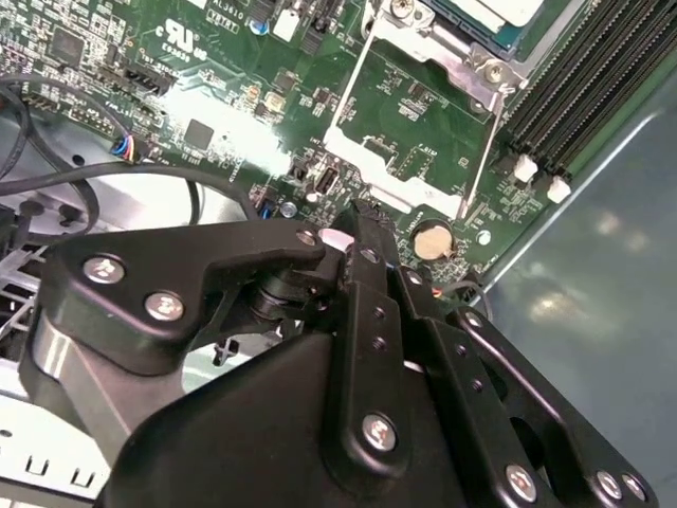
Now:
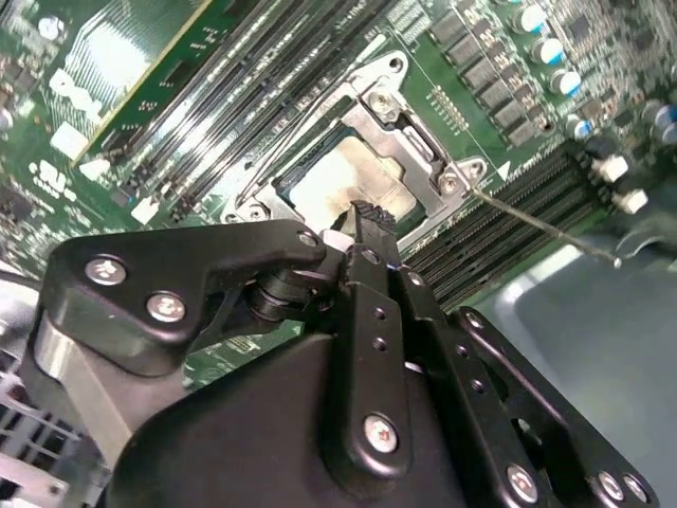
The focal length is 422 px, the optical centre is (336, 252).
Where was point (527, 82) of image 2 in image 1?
out of view
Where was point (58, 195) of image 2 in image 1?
[188, 57]
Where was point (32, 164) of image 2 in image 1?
[158, 28]
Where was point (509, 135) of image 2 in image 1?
out of view
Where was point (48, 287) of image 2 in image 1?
on the gripper
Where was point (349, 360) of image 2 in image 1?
on the gripper
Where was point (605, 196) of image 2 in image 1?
out of view
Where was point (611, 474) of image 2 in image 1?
on the gripper
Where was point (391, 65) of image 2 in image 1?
out of view
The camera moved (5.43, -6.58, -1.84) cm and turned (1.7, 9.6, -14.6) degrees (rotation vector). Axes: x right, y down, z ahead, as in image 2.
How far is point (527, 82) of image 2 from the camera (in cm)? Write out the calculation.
Same point in image 1: out of view, so can't triangulate
Estimated depth ≈ 16.3 cm
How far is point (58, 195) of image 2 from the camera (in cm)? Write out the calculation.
Same point in image 1: (188, 57)
Lens distortion: small
With the camera's turn undone = (188, 57) rotated by (-1.7, -9.6, 14.6) degrees = (164, 18)
Parallax in y = 18 - 195 = -177 px
Pixels from centre = 18 - 252 = -234 px
Depth = (focal length * move down - pixels from centre * move ahead) / parallax = (422 * (-6.58) - (-234) * (-1.84)) / (-177) = (-2776.76 - 430.56) / (-177) = -3207.32 / (-177) = 18.1 cm
